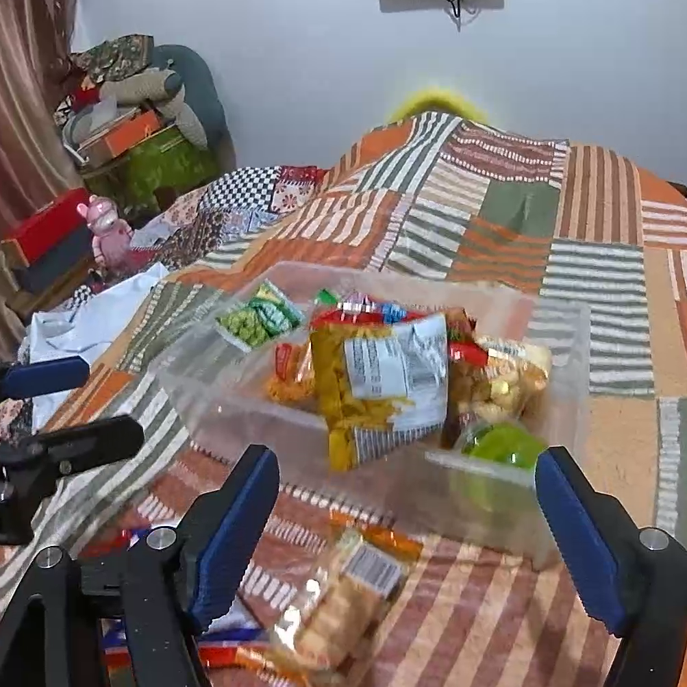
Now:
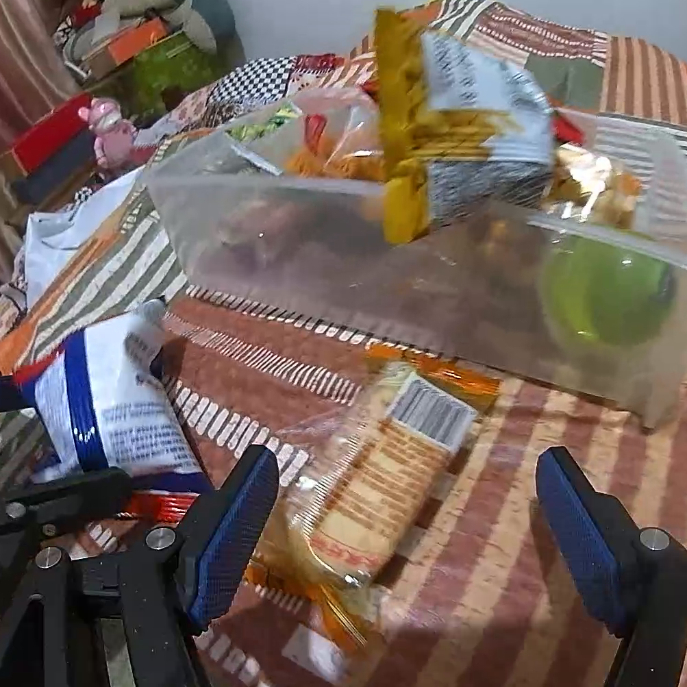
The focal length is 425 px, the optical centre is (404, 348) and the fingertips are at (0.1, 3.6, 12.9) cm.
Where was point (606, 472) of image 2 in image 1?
[501, 602]
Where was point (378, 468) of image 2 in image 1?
[337, 604]
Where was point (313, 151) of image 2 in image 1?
[282, 379]
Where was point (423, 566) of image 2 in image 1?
[366, 662]
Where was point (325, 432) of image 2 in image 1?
[302, 573]
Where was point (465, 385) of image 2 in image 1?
[399, 543]
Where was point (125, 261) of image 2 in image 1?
[136, 407]
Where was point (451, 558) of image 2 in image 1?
[384, 658]
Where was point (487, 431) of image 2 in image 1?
[414, 572]
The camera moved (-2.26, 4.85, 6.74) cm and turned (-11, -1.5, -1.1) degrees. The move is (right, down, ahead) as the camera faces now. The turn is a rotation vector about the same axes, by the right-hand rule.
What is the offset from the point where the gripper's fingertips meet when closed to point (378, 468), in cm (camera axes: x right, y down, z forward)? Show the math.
Same point in image 1: (337, 604)
Lens distortion: too large to triangulate
Depth: about 12.5 cm
Right of the camera: about -0.8 cm
Down from the camera: about 3.7 cm
Offset = (right, down, depth) - fingertips = (-0.8, 3.7, 12.5) - (0.1, 3.6, 12.9) = (-0.9, 0.1, -0.4) cm
Between the fingers? yes
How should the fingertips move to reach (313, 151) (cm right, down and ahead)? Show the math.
Same point in image 1: (282, 379)
Lens distortion: too large to triangulate
Depth: about 15.1 cm
Right of the camera: about -3.6 cm
Down from the camera: about -7.7 cm
Offset = (right, down, depth) - fingertips = (-3.6, -7.7, 15.1) - (0.1, 3.6, 12.9) = (-3.7, -11.3, 2.2) cm
Between the fingers? no
